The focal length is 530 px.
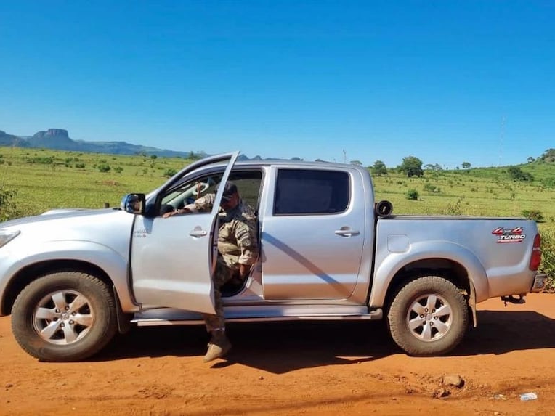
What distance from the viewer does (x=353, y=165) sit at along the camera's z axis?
213 inches

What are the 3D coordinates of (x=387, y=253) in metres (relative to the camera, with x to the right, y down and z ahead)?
(1.06, 0.44, 5.12)

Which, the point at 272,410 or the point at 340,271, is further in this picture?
the point at 340,271

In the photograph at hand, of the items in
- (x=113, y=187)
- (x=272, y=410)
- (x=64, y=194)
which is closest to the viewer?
(x=272, y=410)

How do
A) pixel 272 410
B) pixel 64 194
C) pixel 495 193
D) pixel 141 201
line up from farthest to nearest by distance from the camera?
pixel 495 193
pixel 64 194
pixel 141 201
pixel 272 410

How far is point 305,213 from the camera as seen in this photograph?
5.10 m

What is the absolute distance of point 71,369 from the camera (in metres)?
4.68

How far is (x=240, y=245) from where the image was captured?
4816 millimetres

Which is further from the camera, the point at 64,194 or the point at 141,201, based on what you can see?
the point at 64,194

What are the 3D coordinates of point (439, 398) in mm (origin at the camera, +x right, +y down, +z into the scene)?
(1327, 1556, 4340)

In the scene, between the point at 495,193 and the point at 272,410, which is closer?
the point at 272,410

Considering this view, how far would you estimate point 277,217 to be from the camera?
5.01 metres

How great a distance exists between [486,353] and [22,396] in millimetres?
4341

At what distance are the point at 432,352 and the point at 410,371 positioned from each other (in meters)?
0.43

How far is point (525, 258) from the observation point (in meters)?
5.43

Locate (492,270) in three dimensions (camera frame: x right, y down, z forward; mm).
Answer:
(2153, 627, 5324)

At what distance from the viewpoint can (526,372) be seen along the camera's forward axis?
16.4 ft

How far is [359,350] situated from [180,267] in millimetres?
2089

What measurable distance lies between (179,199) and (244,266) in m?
1.01

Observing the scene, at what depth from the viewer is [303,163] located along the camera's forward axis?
5.29 metres

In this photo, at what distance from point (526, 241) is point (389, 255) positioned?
4.94 feet

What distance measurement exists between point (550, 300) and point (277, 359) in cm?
520

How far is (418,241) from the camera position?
5184mm
